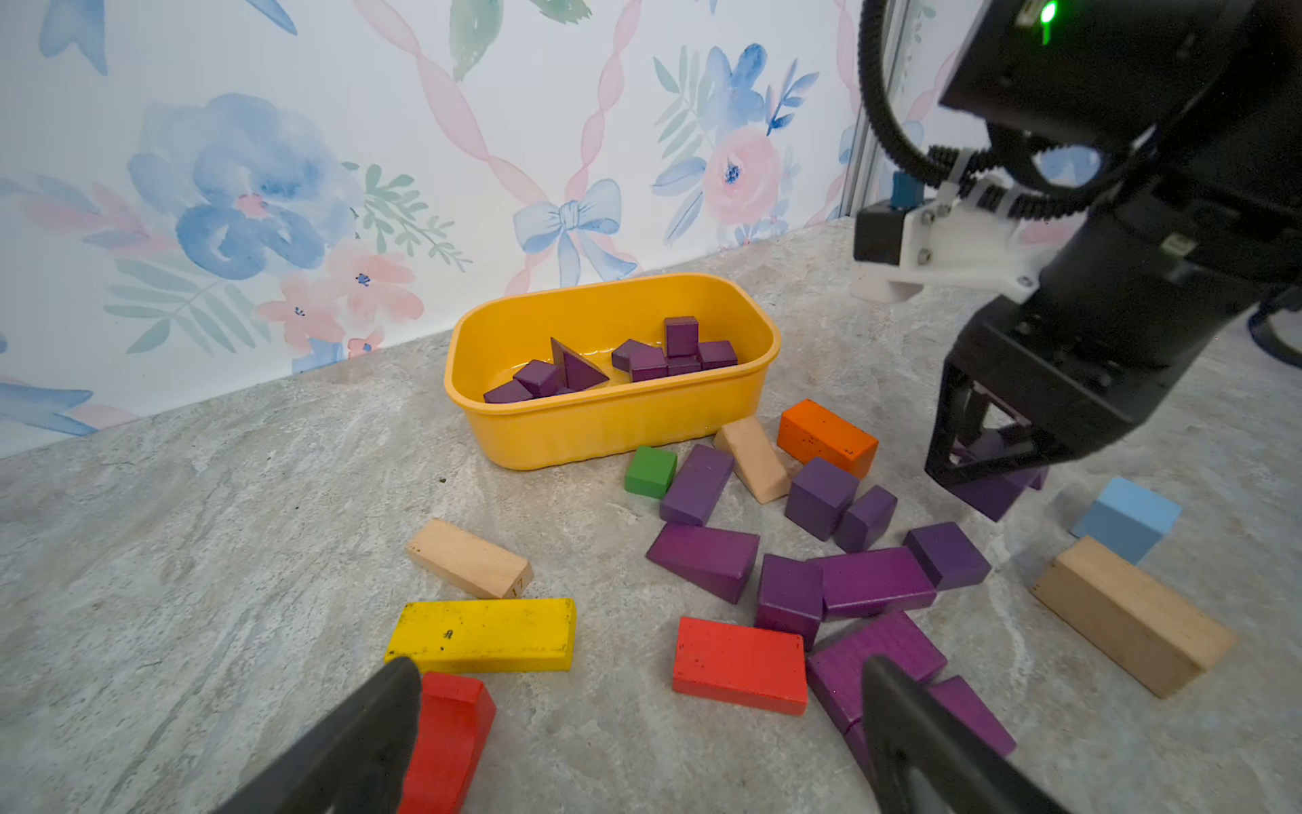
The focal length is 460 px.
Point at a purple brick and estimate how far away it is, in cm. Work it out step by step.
Location: (707, 555)
Edges: (664, 527), (750, 572)
Apparent size = √((750 - 664)² + (572 - 527)²) = 97 px
Real size ≈ 5.8 cm
Distance from the camera = focal length × real size / apparent size = 460 × 5.8 / 97 = 27.5 cm
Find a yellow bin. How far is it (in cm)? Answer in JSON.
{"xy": [617, 416], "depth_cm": 31.1}
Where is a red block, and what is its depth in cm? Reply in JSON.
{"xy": [458, 710], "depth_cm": 19.5}
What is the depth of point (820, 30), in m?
0.613
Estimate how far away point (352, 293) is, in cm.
47.8
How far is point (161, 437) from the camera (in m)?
0.385
